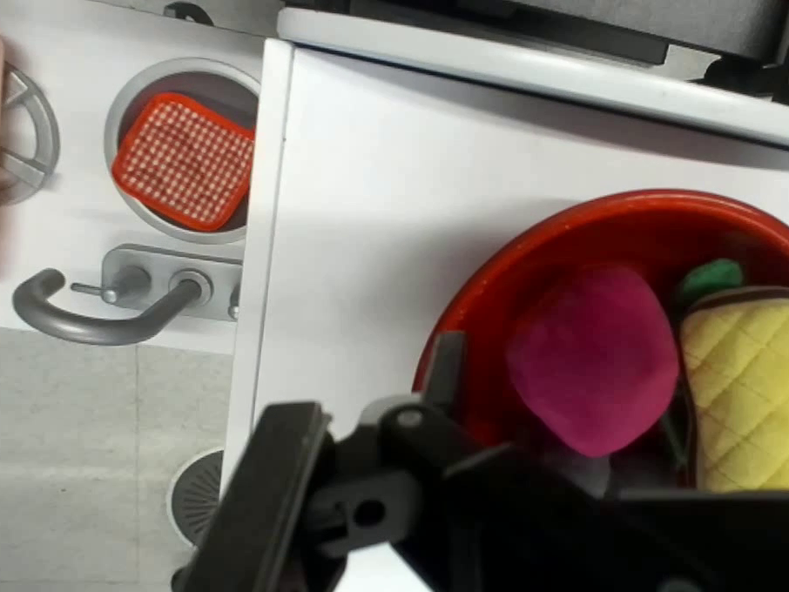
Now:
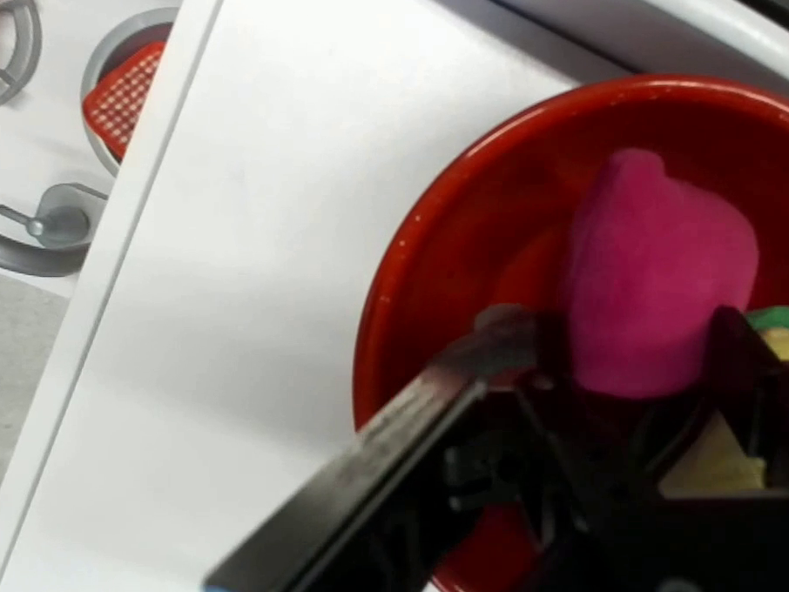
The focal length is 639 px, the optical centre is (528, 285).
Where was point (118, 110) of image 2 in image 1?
[144, 169]
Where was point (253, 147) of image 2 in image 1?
[337, 256]
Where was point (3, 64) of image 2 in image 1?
[30, 153]
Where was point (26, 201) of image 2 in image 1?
[90, 270]
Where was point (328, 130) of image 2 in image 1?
[392, 228]
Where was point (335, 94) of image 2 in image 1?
[391, 198]
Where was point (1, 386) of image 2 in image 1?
[95, 416]
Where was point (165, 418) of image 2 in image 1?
hidden
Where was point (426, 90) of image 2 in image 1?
[462, 176]
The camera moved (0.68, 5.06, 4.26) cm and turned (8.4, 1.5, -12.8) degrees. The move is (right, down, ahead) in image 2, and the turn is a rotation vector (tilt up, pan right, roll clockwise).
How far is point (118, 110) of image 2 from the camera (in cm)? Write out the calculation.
In image 1: (144, 169)
Lens distortion: small
Without the rotation = (144, 169) rotated by (-8.4, -1.5, 12.8) degrees = (156, 179)
Shift in y = 179 - 110 = 69 px
Pixels from centre = 179 - 285 = -106 px
Depth = (focal length * move down - pixels from centre * move ahead) / shift = (639 * 5.06 - (-106) * 4.26) / 69 = (3233.34 - (-451.56)) / 69 = 3684.9 / 69 = 53.4 cm
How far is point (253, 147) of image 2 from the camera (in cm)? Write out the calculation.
In image 1: (337, 256)
Lens distortion: small
Without the rotation = (337, 256) rotated by (-8.4, -1.5, 12.8) degrees = (320, 305)
Shift in y = 305 - 147 = 158 px
Pixels from centre = 305 - 285 = 20 px
Depth = (focal length * move down - pixels from centre * move ahead) / shift = (639 * 5.06 - 20 * 4.26) / 158 = (3233.34 - 85.2) / 158 = 3148.14 / 158 = 19.9 cm
